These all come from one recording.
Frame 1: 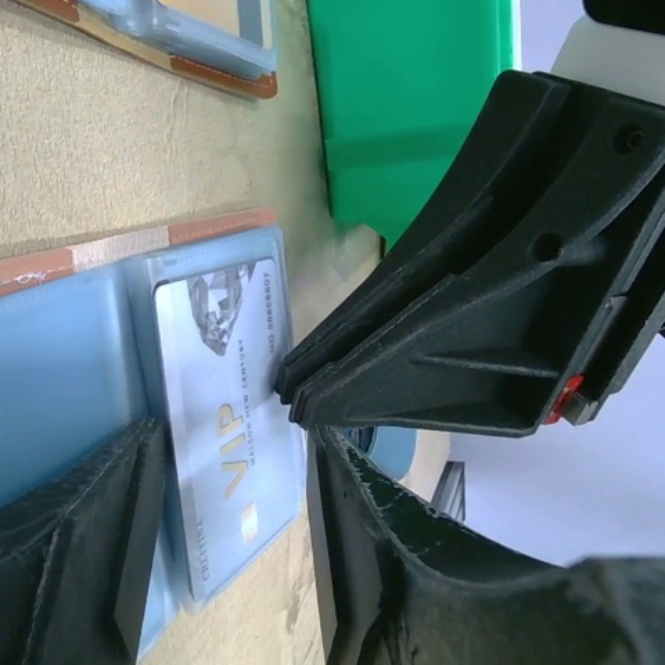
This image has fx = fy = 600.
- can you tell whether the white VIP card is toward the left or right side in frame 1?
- left
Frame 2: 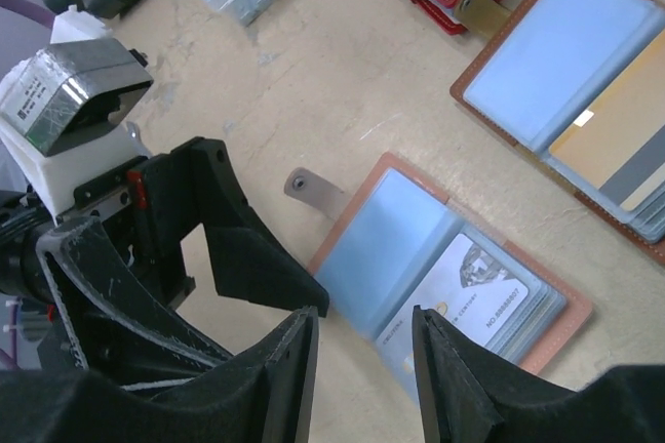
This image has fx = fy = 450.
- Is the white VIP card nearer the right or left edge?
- right
